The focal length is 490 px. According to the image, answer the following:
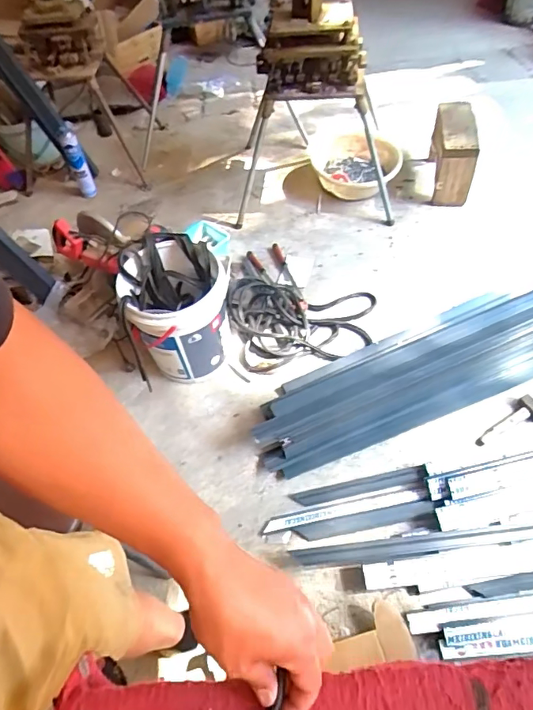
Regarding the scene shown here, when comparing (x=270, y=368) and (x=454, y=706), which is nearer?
(x=454, y=706)

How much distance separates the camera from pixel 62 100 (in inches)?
97.61

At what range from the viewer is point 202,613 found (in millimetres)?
373

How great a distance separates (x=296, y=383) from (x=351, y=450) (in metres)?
0.278

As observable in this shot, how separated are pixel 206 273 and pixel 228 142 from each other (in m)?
1.207

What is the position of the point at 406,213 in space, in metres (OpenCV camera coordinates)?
(0.589, -0.596, 2.054)

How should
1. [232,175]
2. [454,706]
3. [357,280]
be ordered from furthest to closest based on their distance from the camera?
[232,175] > [357,280] > [454,706]

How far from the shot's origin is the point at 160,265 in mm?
1514

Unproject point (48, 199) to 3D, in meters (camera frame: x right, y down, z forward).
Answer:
(-1.030, -0.735, 2.300)

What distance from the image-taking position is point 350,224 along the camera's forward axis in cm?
206.9

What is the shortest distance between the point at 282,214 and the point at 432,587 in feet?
5.053

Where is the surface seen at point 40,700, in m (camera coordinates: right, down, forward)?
(-0.242, 0.371, 0.522)

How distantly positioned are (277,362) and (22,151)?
1.733m

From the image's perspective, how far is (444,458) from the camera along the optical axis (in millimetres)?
1422

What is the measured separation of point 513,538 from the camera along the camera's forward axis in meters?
1.244

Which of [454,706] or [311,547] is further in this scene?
[311,547]

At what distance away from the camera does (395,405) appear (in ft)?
4.827

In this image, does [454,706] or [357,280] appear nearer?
[454,706]

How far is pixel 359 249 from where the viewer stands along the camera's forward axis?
197.8 centimetres

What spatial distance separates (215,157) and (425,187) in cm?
102.6

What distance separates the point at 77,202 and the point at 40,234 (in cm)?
32.7

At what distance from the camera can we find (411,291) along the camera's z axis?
1.803 meters

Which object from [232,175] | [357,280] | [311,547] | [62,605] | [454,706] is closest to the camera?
[454,706]
